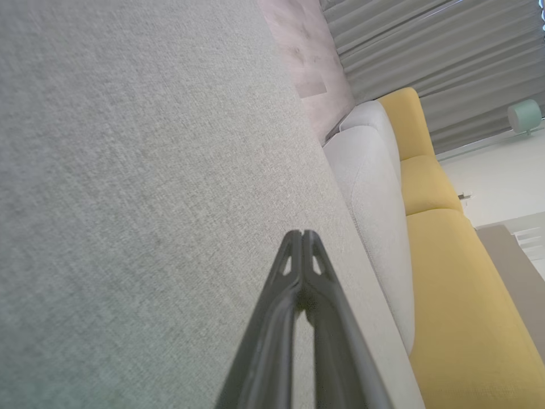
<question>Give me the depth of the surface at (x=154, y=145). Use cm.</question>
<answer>About 15.0 cm</answer>
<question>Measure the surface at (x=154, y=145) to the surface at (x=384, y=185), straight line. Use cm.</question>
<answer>About 92.6 cm</answer>
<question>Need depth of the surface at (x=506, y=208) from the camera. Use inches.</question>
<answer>About 67.6 in</answer>
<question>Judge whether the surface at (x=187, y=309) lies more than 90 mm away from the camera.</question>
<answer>Yes</answer>
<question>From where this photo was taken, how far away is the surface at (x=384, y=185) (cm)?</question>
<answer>About 95.6 cm</answer>
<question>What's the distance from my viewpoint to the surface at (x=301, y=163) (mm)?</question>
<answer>About 296 mm</answer>
